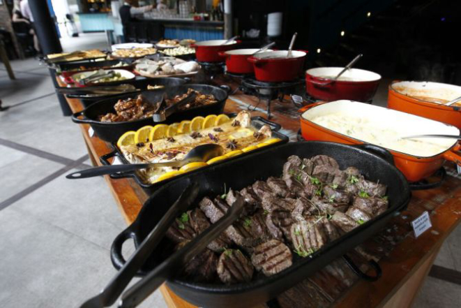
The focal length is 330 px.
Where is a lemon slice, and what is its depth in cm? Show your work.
Pixel: (192, 166)
Edge pixels: (179, 170), (207, 163)
Span in pixels = √((207 − 179)² + (170 − 163)²) = 29 px
True span ≈ 5.4 cm
Distance = focal length × true span ÷ span in pixels = 330 × 5.4 ÷ 29 = 61.4 cm
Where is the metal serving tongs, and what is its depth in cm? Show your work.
Pixel: (171, 109)
Edge pixels: (152, 118), (196, 93)
Span in pixels = √((196 − 152)² + (118 − 93)²) = 51 px
True span ≈ 12.4 cm
Distance = focal length × true span ÷ span in pixels = 330 × 12.4 ÷ 51 = 80.2 cm
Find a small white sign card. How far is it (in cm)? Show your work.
Pixel: (421, 224)
Edge pixels: (414, 235), (428, 213)
Span in pixels = √((428 − 414)² + (235 − 213)²) = 26 px
True span ≈ 4.5 cm
Distance = focal length × true span ÷ span in pixels = 330 × 4.5 ÷ 26 = 57.1 cm
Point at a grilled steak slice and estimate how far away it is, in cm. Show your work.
Pixel: (271, 257)
Edge pixels: (251, 260), (291, 255)
Span in pixels = √((291 − 251)² + (260 − 255)²) = 40 px
True span ≈ 5.7 cm
Distance = focal length × true span ÷ span in pixels = 330 × 5.7 ÷ 40 = 47.0 cm
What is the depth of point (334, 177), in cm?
58.5
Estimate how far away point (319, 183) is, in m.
0.593
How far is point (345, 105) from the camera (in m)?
0.797
